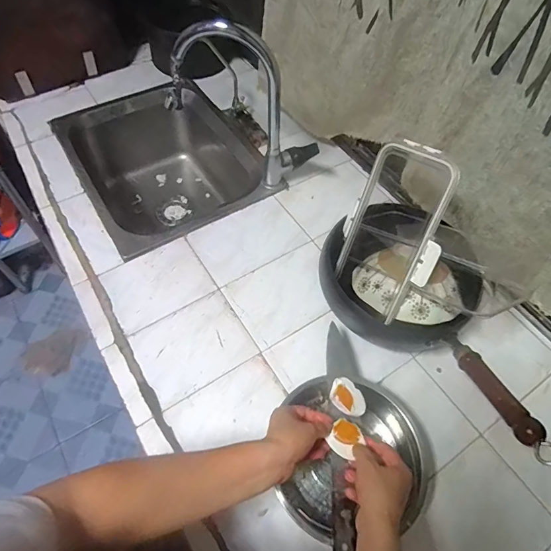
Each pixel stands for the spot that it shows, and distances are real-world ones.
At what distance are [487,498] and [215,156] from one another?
3.411 feet

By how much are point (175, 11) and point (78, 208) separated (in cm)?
65.4

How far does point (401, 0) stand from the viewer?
63.8cm

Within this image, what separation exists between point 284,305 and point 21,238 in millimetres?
1074

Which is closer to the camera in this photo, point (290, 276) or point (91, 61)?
point (290, 276)

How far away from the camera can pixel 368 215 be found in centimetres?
75.4

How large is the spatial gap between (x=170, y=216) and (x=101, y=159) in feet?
0.832

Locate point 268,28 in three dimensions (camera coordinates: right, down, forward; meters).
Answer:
(-0.015, -0.532, 0.842)

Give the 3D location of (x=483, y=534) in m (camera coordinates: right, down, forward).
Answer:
(0.288, 0.360, 0.591)

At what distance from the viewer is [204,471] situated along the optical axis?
1.353 feet

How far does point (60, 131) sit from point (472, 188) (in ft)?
3.065

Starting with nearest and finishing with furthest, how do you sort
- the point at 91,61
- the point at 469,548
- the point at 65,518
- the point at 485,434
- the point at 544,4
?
the point at 65,518 < the point at 544,4 < the point at 469,548 < the point at 485,434 < the point at 91,61

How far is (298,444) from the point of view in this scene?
47.0cm

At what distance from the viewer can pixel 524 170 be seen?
0.612m

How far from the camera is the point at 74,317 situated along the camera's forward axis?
1.440 meters

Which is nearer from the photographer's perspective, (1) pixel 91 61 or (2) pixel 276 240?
(2) pixel 276 240

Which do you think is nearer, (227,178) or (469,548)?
(469,548)

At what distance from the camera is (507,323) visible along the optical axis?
2.491ft

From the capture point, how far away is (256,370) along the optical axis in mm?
691

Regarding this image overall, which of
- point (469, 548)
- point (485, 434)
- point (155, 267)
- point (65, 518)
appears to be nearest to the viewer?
point (65, 518)

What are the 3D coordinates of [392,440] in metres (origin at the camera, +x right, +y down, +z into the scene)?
(0.160, 0.226, 0.573)

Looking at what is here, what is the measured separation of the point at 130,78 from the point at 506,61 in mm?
937

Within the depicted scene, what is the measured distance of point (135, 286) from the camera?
2.468 ft
